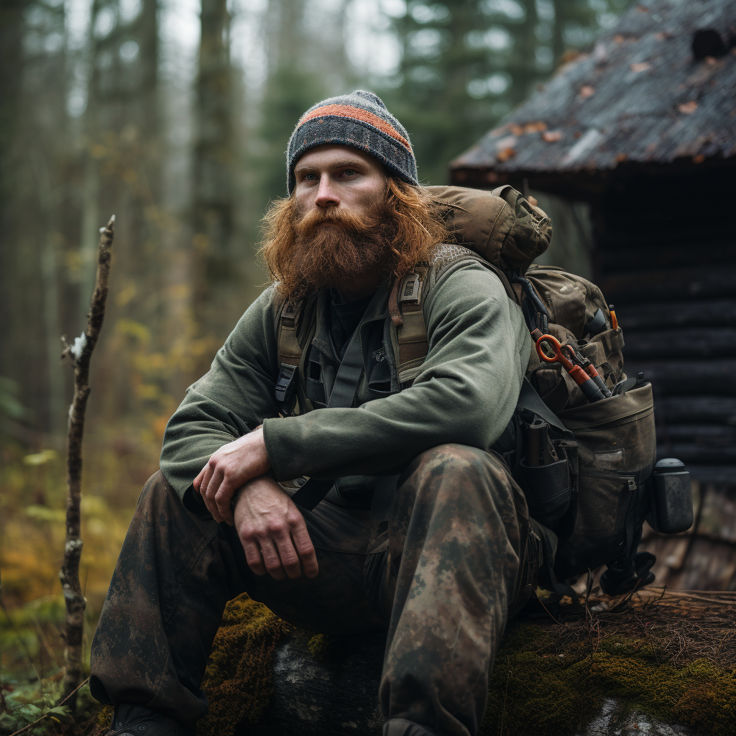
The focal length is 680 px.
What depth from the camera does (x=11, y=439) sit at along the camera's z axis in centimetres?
1024

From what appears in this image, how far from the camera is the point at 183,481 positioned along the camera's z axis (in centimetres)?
226

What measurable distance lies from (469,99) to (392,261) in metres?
8.81

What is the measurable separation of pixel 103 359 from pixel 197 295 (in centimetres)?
306

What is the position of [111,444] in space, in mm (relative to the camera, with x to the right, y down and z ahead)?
(-3719, 1111, 9805)

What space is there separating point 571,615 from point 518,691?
55cm

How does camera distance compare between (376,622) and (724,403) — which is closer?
(376,622)

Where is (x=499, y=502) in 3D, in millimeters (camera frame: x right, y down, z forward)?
(382, 392, 1966)

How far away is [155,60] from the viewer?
11.6 meters

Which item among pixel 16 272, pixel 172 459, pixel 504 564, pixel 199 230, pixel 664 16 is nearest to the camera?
pixel 504 564

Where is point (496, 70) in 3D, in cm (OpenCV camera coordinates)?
(206, -477, 1082)

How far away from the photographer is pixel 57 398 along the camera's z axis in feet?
41.1

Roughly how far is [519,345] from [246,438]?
1.02 meters

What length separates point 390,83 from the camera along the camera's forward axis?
11.8 m

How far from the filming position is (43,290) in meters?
13.6

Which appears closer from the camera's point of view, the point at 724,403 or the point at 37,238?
the point at 724,403

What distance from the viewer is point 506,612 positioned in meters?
1.91

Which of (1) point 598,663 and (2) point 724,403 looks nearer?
(1) point 598,663

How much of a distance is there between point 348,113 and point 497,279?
93 centimetres

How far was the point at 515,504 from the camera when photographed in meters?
2.11

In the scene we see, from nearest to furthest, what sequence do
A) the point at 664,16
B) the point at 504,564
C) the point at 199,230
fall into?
the point at 504,564 < the point at 664,16 < the point at 199,230

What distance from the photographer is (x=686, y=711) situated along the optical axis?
2164 mm

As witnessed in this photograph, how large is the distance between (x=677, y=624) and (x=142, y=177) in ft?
33.0
